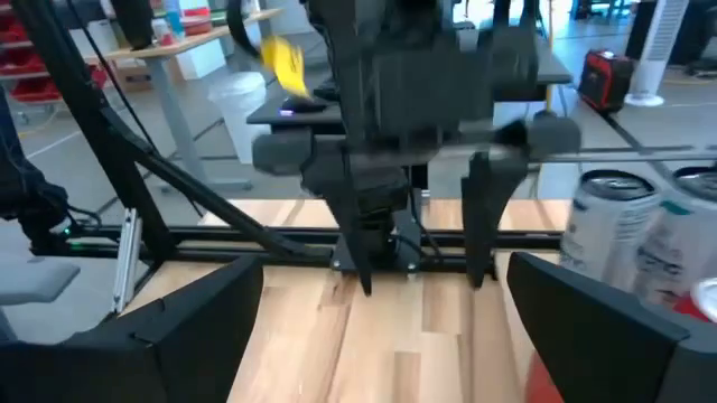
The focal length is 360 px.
side offset from the jaws to the red can near (698,302) (cm; count right as positive) = +21.5
end effector to the red can near (698,302) axial (cm) = 10.2
hand-cam up/down offset from the gripper's centerline to the red can near (698,302) (cm; use signs: + is down) = +8.8
